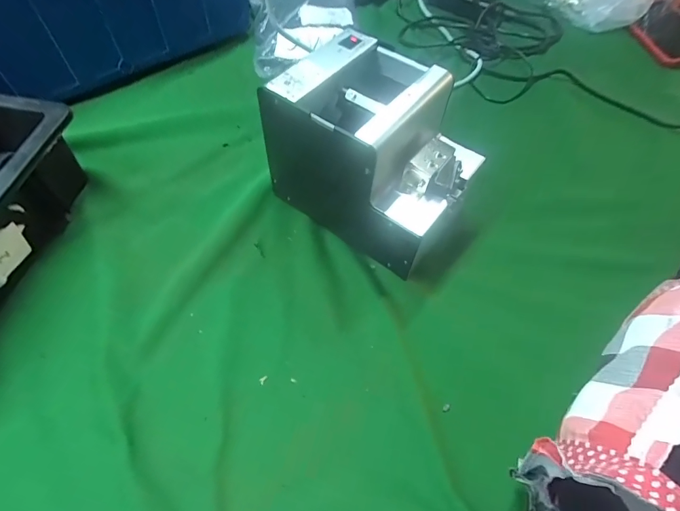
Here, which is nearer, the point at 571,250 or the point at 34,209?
the point at 34,209

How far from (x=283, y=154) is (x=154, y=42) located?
1.071ft

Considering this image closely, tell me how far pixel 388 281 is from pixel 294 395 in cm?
14.0

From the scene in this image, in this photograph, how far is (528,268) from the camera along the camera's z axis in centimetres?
41.1

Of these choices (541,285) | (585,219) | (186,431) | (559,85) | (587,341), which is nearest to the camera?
(186,431)

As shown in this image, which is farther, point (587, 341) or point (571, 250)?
point (571, 250)

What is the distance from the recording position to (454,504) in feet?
0.934

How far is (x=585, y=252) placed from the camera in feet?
1.393

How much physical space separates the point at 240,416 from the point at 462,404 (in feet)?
0.612

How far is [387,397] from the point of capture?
0.330 m

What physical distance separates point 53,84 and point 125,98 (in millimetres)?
80

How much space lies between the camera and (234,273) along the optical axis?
388mm

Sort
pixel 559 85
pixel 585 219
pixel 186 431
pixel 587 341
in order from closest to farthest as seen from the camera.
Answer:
pixel 186 431
pixel 587 341
pixel 585 219
pixel 559 85

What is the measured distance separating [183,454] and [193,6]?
0.563 m

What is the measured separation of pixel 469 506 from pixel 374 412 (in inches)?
3.63

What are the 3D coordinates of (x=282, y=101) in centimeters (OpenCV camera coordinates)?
(-4.8, -12.7, 31.2)

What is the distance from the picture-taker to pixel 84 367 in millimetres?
327

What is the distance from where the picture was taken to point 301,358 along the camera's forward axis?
1.128 ft

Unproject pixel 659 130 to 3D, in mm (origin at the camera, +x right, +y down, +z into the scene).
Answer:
(431, -169, 522)

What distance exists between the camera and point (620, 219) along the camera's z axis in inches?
17.96

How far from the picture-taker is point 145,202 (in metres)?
0.431

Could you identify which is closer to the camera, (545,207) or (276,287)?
(276,287)

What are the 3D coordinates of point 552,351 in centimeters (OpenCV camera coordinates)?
(19.5, 8.8, 35.6)
